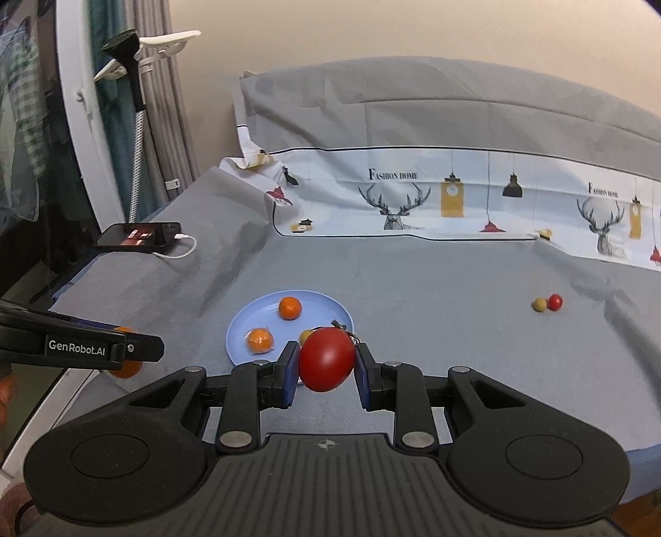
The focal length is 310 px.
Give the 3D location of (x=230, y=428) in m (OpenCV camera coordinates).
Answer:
(-0.022, 0.034, 0.061)

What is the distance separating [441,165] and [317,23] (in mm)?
593

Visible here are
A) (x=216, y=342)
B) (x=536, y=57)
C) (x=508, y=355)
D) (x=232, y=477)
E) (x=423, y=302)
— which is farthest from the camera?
(x=536, y=57)

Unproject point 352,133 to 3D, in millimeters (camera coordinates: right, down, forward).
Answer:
(58, -362, 724)

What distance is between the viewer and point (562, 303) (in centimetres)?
47.1

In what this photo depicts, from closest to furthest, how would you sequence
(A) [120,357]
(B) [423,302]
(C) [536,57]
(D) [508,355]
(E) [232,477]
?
1. (E) [232,477]
2. (A) [120,357]
3. (D) [508,355]
4. (B) [423,302]
5. (C) [536,57]

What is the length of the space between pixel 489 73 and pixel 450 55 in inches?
7.18

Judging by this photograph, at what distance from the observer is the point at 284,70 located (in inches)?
28.28

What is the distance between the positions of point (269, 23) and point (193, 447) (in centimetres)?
111.4

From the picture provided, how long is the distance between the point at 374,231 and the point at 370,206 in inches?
3.94

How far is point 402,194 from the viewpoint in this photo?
2.503 feet

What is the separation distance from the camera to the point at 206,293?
1.650 feet

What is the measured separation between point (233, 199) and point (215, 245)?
0.430 ft

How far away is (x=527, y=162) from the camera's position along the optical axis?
62.0cm

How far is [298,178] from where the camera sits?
0.784 m

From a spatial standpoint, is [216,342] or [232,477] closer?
[232,477]

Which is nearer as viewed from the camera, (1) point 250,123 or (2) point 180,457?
(2) point 180,457

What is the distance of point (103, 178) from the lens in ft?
2.981

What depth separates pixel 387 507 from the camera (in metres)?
0.039

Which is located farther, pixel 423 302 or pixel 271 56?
pixel 271 56

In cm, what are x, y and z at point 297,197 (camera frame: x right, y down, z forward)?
(-8.6, -21.4, 81.3)

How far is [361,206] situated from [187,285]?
19.72 inches

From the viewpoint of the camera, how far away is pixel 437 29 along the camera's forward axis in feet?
2.116
